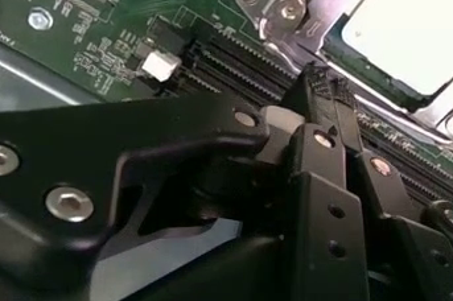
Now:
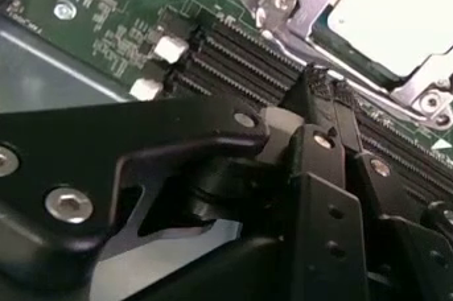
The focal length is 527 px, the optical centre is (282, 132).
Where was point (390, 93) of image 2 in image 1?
[411, 113]
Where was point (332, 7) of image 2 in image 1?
[347, 17]
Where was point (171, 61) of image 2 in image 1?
[161, 79]
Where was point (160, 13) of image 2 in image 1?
[149, 24]
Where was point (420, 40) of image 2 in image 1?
[448, 55]
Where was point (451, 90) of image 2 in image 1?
out of view
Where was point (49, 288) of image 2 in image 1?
on the gripper
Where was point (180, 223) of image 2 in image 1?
on the gripper
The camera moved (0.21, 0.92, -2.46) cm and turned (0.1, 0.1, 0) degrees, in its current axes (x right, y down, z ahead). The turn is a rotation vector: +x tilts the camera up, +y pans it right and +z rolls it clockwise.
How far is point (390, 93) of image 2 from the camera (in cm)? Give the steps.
Same point in image 1: (411, 113)
Lens distortion: small
With the camera's turn undone = (411, 113) rotated by (-0.1, -0.1, 0) degrees = (410, 114)
Disparity in y = 114 − 93 = 21 px
Pixels from centre = 114 − 132 = -18 px
Depth = (focal length × move down − pixels from centre × move ahead) ÷ disparity = (527 × 0.92 − (-18) × (-2.46)) ÷ 21 = (484.84 − 44.28) ÷ 21 = 440.56 ÷ 21 = 21.0 cm
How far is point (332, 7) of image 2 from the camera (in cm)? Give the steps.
Same point in image 1: (347, 17)
Lens distortion: small
With the camera's turn undone = (347, 17) rotated by (-0.1, -0.1, 0) degrees = (346, 18)
Disparity in x = 346 − 332 = 14 px
Pixels from centre = 346 − 282 = 64 px
Depth = (focal length × move right − pixels from centre × move ahead) ÷ disparity = (527 × 0.21 − 64 × (-2.46)) ÷ 14 = (110.67 − (-157.44)) ÷ 14 = 268.11 ÷ 14 = 19.2 cm
